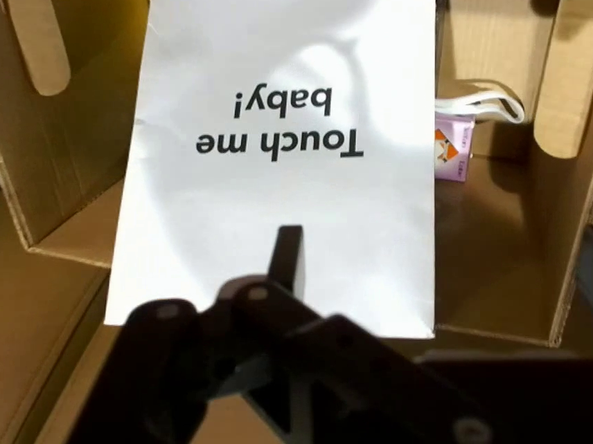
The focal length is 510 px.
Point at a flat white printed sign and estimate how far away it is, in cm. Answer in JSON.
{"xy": [291, 202], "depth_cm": 36.5}
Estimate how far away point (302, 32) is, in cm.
40.1
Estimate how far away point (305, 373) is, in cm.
9.1
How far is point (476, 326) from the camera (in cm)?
34.5
